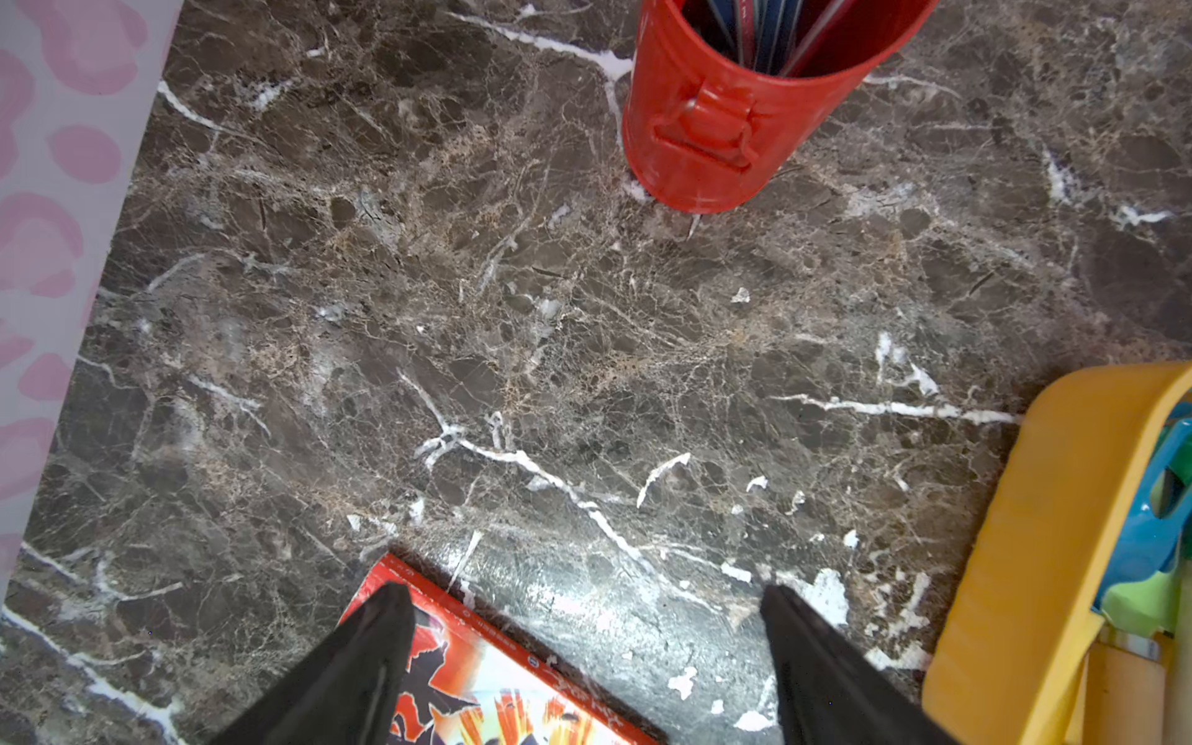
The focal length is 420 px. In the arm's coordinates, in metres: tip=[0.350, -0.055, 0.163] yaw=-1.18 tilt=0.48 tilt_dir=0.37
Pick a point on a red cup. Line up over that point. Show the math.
Red cup: pixel (729, 129)
Going straight down, the gripper lands at: (583, 466)
Gap right in the image ≈ 0.051 m
Gap up in the image ≈ 0.129 m
Image right, in the arm's axes = (cos(yaw), sin(yaw)) = (cos(-1.18), sin(-1.18)) = (0.381, -0.925)
Image up, in the arm's axes = (-sin(yaw), cos(yaw)) = (0.925, 0.381)
Move = gap right × image right + gap up × image up = 0.051 × (0.381, -0.925) + 0.129 × (0.925, 0.381) = (0.139, 0.002) m
Goal = tip + move = (0.350, -0.055) + (0.139, 0.002) = (0.489, -0.053) m
Distance to move = √(0.139² + 0.002²) = 0.139 m
Already lined up (within 0.02 m)? 0.139 ≥ 0.02, so no
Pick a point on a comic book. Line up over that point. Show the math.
Comic book: pixel (491, 683)
Going straight down, the gripper lands at: (583, 466)
Gap right in the image ≈ -0.051 m
Gap up in the image ≈ -0.112 m
Image right, in the arm's axes = (cos(yaw), sin(yaw)) = (cos(-1.18), sin(-1.18)) = (0.381, -0.925)
Image up, in the arm's axes = (-sin(yaw), cos(yaw)) = (0.925, 0.381)
Move = gap right × image right + gap up × image up = -0.051 × (0.381, -0.925) + (-0.112) × (0.925, 0.381) = (-0.123, 0.005) m
Goal = tip + move = (0.350, -0.055) + (-0.123, 0.005) = (0.227, -0.050) m
Distance to move = √((-0.123)² + 0.005²) = 0.123 m
Already lined up (within 0.02 m)? 0.123 ≥ 0.02, so no
